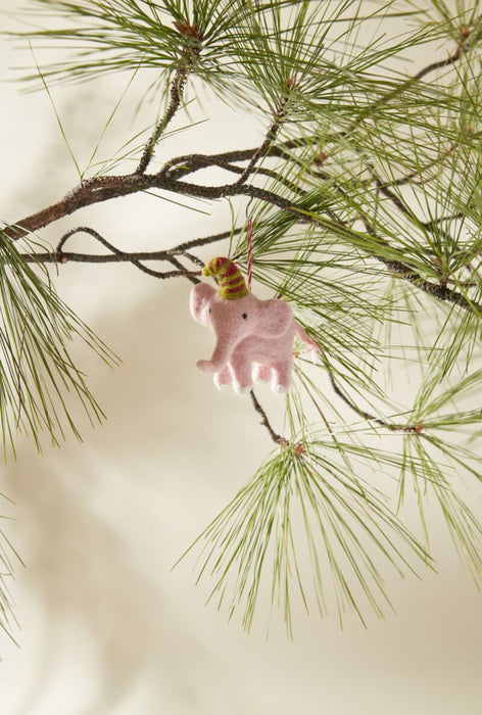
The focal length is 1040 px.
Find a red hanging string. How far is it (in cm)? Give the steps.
Position in the image: (249, 250)
Edge pixels: (249, 217), (249, 291)
Span in pixels = 291 - 217 = 74 px
Actual span ≈ 5.3 cm
Depth = focal length · actual span / span in pixels = 1040 · 5.3 / 74 = 74.5 cm
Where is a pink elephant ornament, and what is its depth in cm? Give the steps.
Position in the image: (245, 331)
Edge pixels: (205, 267), (283, 391)
Span in pixels = √((283 - 205)² + (391 - 267)²) = 146 px
Actual span ≈ 10.3 cm
Depth = focal length · actual span / span in pixels = 1040 · 10.3 / 146 = 73.4 cm
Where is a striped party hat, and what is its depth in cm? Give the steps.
Position in the image: (227, 278)
Edge pixels: (211, 260), (242, 296)
Span in pixels = √((242 - 211)² + (296 - 260)²) = 48 px
Actual span ≈ 3.3 cm
Depth = focal length · actual span / span in pixels = 1040 · 3.3 / 48 = 71.5 cm
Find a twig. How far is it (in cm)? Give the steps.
Position in the image: (173, 92)
Edge pixels: (143, 173), (195, 29)
Span in pixels = √((195 - 143)² + (173 - 29)²) = 153 px
Actual span ≈ 9.5 cm
Depth = focal length · actual span / span in pixels = 1040 · 9.5 / 153 = 64.6 cm
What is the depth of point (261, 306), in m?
0.727
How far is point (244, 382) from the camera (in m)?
0.746
